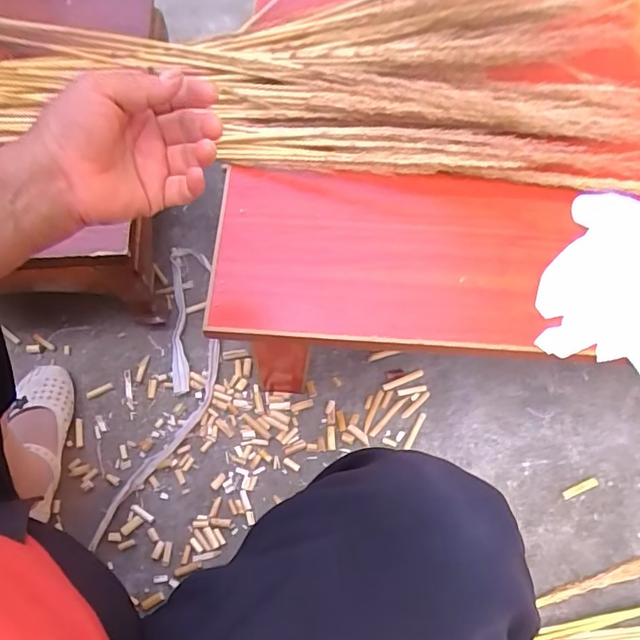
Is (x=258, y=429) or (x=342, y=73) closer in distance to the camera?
(x=342, y=73)

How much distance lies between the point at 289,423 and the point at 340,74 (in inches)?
16.35

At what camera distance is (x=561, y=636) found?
0.577m

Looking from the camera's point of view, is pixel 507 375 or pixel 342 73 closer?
pixel 342 73

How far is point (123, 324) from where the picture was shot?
2.503 ft

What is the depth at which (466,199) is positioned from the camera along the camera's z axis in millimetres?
553

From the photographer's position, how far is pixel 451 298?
0.507 metres

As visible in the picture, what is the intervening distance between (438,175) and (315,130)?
0.456ft

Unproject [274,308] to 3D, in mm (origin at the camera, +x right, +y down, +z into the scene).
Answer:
(-44, -8, 500)

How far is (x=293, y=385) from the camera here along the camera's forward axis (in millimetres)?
715

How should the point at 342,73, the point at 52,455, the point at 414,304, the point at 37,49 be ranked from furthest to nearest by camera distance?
the point at 37,49 → the point at 52,455 → the point at 342,73 → the point at 414,304

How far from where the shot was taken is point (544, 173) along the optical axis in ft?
1.797

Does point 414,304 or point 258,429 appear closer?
point 414,304

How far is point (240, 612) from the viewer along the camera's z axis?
27.4cm

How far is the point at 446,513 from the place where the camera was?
0.253 meters

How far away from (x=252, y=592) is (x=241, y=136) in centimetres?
46.7

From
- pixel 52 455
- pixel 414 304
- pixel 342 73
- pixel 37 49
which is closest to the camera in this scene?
pixel 414 304

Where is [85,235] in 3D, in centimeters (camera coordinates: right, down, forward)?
(-25.1, -8.6, 56.3)

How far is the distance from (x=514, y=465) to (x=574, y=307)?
28.1 cm

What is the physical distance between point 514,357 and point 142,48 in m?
0.608

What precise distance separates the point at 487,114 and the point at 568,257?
0.157 m

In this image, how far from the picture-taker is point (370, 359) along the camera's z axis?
2.441ft

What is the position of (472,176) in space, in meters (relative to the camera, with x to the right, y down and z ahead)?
(0.151, -0.137, 0.548)
